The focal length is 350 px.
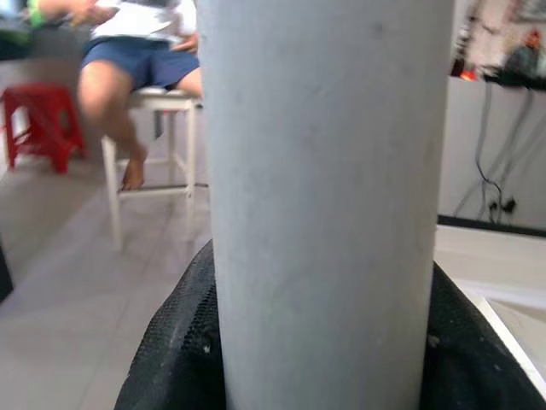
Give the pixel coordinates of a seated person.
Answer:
(141, 60)

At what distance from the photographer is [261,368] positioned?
0.056 meters

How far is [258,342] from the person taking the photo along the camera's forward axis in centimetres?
5.6

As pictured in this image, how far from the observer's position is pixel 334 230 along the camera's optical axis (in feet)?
0.180

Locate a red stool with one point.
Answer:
(35, 116)

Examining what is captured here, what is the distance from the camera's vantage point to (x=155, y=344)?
0.060 meters

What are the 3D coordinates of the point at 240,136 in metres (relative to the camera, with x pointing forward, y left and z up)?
(0.055, 0.005, 0.010)

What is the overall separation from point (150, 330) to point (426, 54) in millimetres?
67

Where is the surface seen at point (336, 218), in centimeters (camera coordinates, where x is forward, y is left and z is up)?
(5.4, -1.0, -0.3)

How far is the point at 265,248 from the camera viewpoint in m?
0.056

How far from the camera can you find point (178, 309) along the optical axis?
0.209ft

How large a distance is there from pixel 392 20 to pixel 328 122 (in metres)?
0.016

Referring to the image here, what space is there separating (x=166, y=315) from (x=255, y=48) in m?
0.049

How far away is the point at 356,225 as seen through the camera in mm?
55

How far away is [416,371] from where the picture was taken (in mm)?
61
